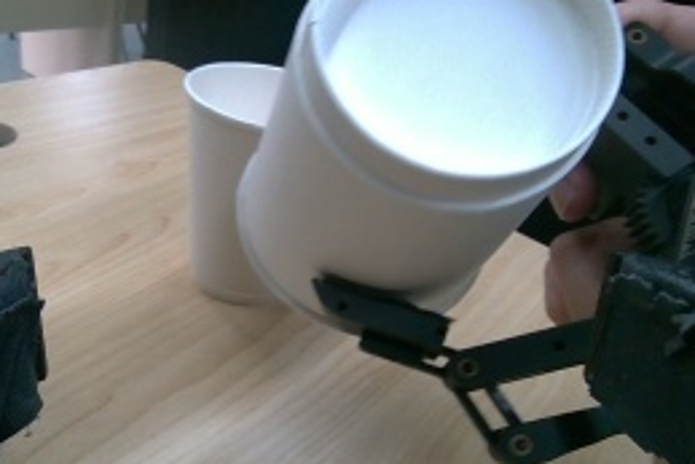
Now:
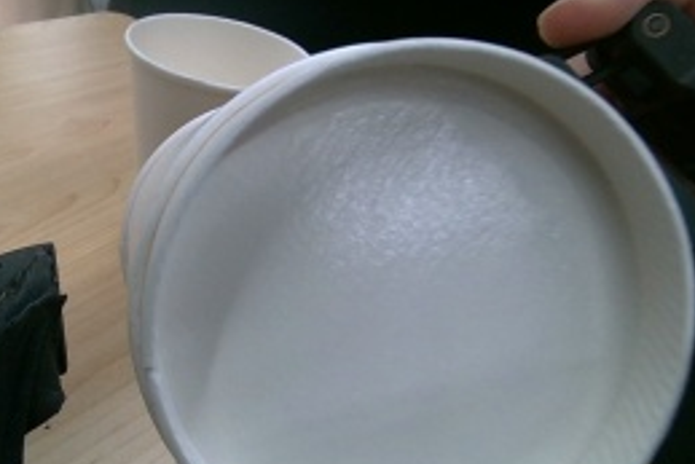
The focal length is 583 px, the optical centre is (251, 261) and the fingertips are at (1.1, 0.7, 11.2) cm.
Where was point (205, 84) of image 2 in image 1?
[258, 127]
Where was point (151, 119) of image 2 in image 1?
[208, 161]
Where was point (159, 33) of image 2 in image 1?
[215, 80]
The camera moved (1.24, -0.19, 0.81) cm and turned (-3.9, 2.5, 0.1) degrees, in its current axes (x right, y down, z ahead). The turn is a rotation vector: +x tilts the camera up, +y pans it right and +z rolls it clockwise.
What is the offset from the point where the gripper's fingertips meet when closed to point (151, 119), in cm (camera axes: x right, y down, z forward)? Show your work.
Same point in image 1: (208, 161)
Lens distortion: small
Without the rotation = (208, 161) rotated by (3.9, -2.5, -0.1) degrees = (181, 119)
Parallax in x = 181 - 151 = 30 px
Pixels from centre = 181 - 251 = -70 px
Depth = (focal length · move right - pixels from centre · move ahead) / parallax = (583 · 1.24 - (-70) · 0.81) / 30 = (722.92 - (-56.7)) / 30 = 779.62 / 30 = 26.0 cm
Right of the camera = (x - centre x) · depth / focal length = (151 - 251) · 26.0 / 583 = -4.5 cm
Down from the camera = (y - centre y) · depth / focal length = (119 - 261) · 26.0 / 583 = -6.3 cm
Offset = (right, down, depth) - fingertips = (-4.5, -6.3, 26.0) - (1.1, 0.7, 11.2) = (-5.6, -7.0, 14.8) cm
Between the fingers? no
